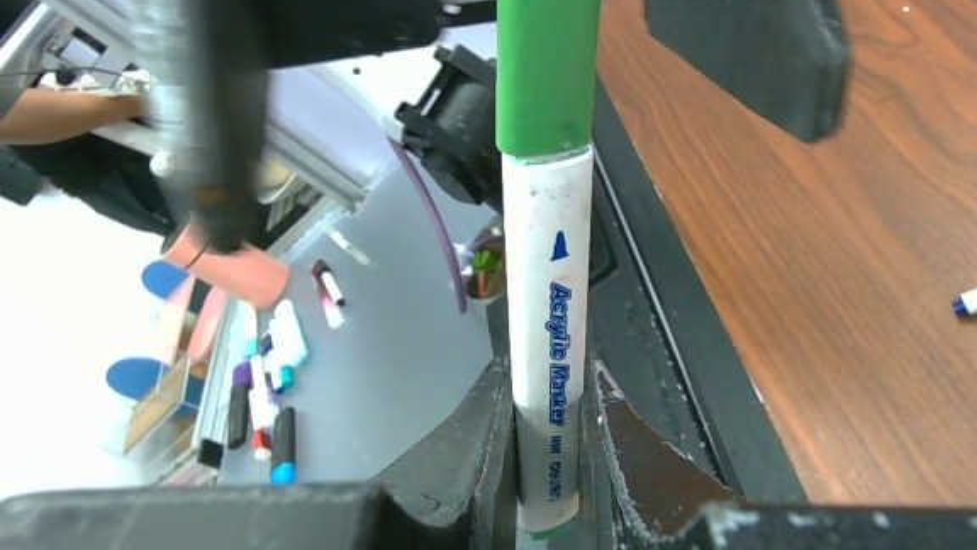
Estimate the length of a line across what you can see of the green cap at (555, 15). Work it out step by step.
Real size ≈ 1.2 cm
Opposite edges: (498, 15), (600, 15)
Size in pixels = 600 - 498 = 102 px
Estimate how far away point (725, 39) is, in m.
0.11
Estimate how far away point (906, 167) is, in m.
0.36
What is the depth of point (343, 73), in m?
0.42
